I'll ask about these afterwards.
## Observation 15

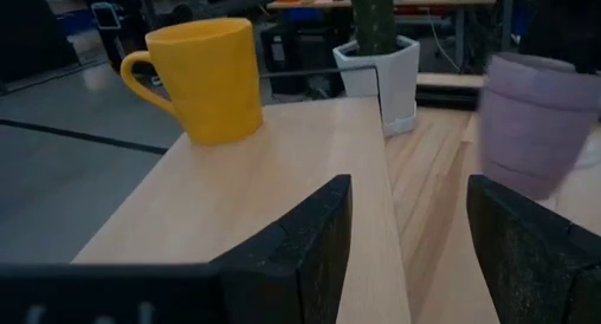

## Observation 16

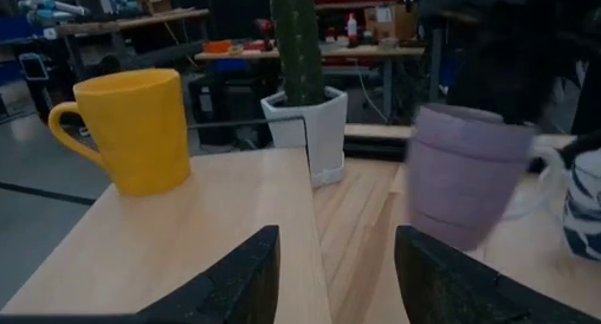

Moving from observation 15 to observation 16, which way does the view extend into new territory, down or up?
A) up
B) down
A
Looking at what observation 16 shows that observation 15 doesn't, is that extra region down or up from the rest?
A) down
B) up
B
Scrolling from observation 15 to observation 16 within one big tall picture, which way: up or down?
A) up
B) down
A
